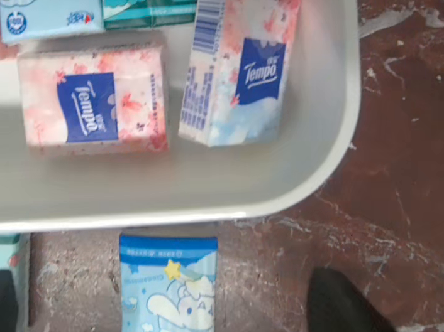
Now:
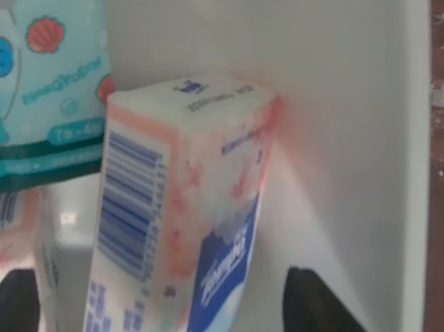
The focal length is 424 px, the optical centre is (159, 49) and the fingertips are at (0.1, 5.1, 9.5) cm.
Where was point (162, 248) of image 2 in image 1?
[223, 34]
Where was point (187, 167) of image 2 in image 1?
out of view
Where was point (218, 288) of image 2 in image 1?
[258, 84]
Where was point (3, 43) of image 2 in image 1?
out of view
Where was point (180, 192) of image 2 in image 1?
[232, 3]
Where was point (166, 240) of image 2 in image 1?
[225, 28]
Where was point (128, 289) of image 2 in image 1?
[206, 61]
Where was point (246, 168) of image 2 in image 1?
[273, 17]
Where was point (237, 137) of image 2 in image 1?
out of view
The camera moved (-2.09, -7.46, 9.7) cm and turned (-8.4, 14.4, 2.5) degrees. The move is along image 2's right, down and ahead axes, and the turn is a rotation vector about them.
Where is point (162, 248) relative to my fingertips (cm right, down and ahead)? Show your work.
Same point in image 1: (223, 34)
Lens distortion: small
Without the rotation = (223, 34) rotated by (8.4, -14.4, -2.5) degrees = (114, -30)
Shift in y = -30 - 248 = -278 px
Pixels from centre = -30 - 49 = -79 px
Depth = (focal length · move down - pixels from centre · move ahead) / shift = (424 · (-7.46) - (-79) · 9.7) / (-278) = (-3163.04 - (-766.3)) / (-278) = -2396.74 / (-278) = 8.6 cm
Right of the camera ≈ 0.1 cm
Down from the camera ≈ 3.8 cm
Offset = (right, down, depth) - fingertips = (0.1, 3.8, 8.6) - (0.1, 5.1, 9.5) = (0.0, -1.3, -0.9) cm
Is that point where the fingertips would close? maybe
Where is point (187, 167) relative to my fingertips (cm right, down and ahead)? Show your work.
Same point in image 1: out of view, so can't triangulate
Estimated depth ≈ 8.9 cm
Right of the camera ≈ 0.6 cm
Down from the camera ≈ 2.3 cm
Offset = (right, down, depth) - fingertips = (0.6, 2.3, 8.9) - (0.1, 5.1, 9.5) = (0.5, -2.8, -0.6) cm
Is that point where the fingertips would close? no
